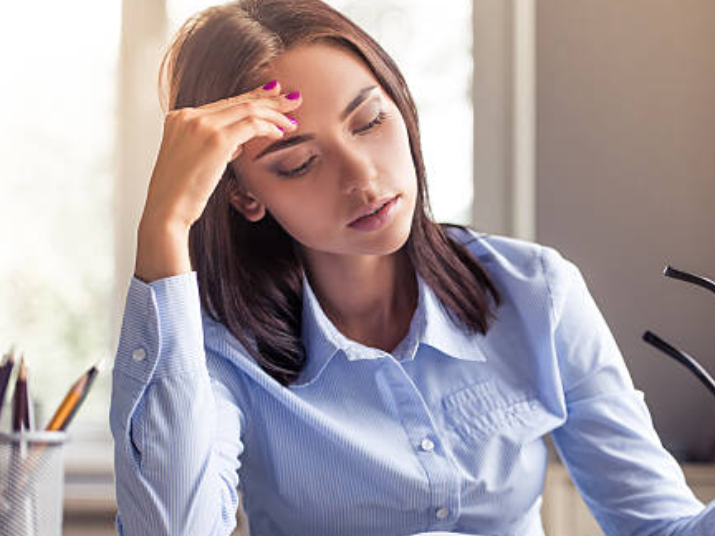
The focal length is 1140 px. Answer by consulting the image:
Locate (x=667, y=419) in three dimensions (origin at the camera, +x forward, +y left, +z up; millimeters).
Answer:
(2460, -677, -330)

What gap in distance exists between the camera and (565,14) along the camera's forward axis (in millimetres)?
2521

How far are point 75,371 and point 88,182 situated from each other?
1.47 ft

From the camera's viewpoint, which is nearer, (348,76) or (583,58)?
(348,76)

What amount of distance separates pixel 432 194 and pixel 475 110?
23 cm

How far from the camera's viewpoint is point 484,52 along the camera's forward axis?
8.96ft

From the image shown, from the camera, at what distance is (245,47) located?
136cm

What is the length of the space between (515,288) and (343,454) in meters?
0.32

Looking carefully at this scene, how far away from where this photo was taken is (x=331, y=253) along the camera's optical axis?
1.48 meters

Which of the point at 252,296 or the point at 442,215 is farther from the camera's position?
the point at 442,215

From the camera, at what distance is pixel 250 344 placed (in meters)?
1.36

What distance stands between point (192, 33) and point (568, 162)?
48.9 inches

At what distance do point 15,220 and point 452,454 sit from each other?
168 cm

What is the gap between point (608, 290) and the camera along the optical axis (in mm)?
2475

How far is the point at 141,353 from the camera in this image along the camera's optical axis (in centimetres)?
110

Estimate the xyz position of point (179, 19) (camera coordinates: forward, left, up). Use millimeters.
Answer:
(2694, 419, 587)

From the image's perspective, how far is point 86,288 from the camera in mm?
2664

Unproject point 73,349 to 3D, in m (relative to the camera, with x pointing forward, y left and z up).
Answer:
(2.65, 0.66, -0.19)

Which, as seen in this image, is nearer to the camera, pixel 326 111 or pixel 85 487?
pixel 326 111

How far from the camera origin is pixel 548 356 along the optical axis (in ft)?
4.46

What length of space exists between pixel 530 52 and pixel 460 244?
1179 millimetres
